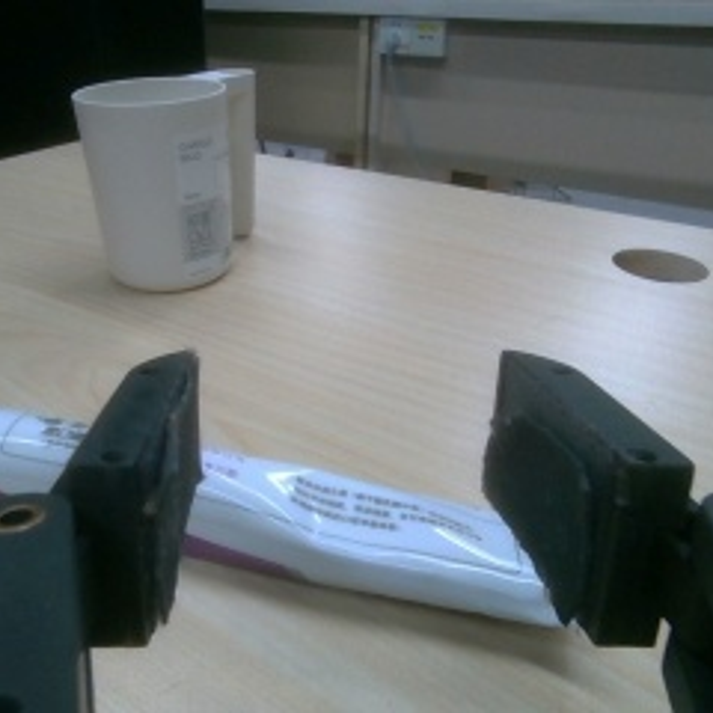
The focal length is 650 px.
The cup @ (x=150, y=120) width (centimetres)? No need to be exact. About 7cm.
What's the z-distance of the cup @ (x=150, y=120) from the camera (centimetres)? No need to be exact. About 29cm from the camera.
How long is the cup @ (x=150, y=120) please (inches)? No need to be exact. Approximately 5in.
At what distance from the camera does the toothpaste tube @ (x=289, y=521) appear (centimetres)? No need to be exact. 17cm.
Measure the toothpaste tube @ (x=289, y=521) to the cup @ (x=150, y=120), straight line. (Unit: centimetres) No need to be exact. The distance is about 20cm.
